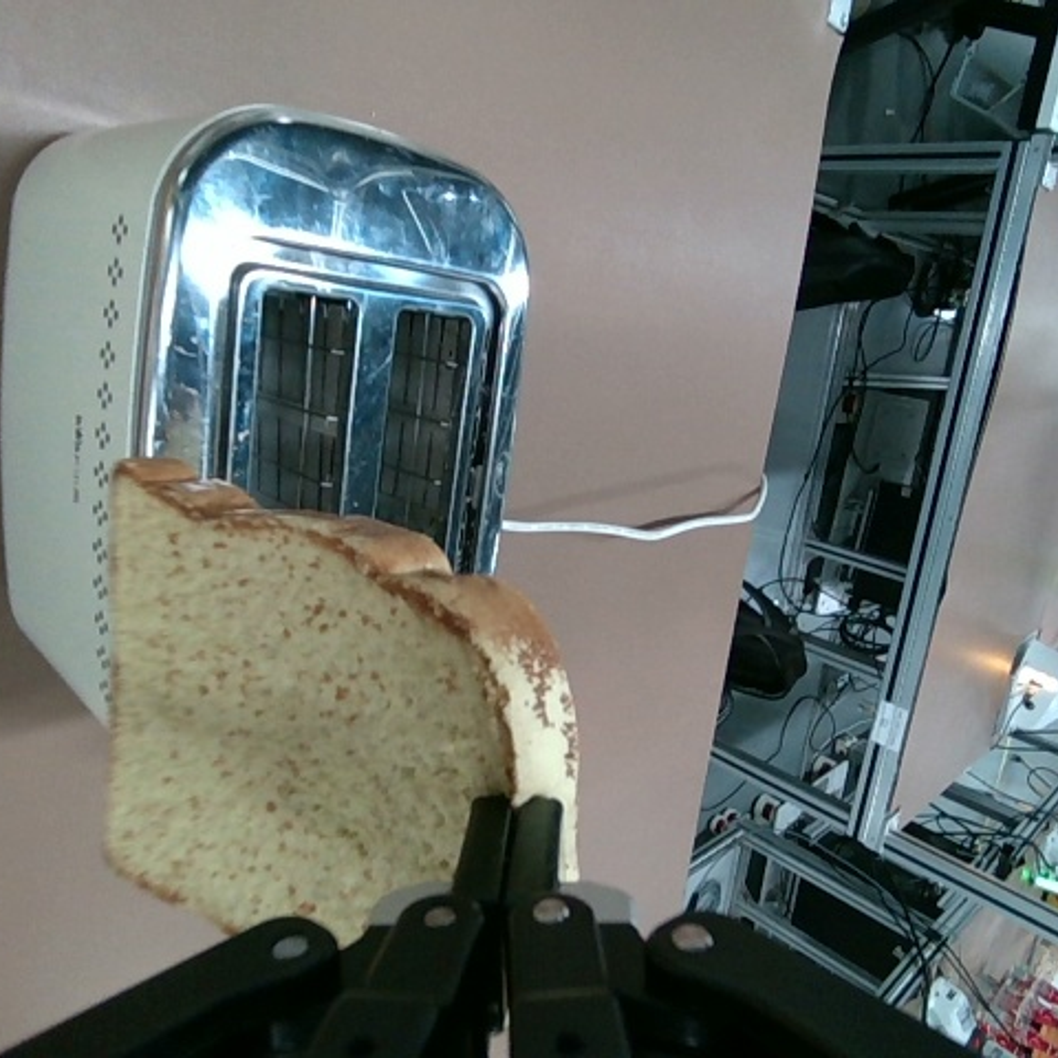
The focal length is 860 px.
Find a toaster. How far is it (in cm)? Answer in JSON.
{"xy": [265, 296], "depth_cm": 27.1}
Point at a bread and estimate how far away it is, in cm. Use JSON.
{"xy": [325, 693], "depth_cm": 17.7}
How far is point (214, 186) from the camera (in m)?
0.25
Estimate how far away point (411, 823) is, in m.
0.17
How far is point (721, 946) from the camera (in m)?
0.11
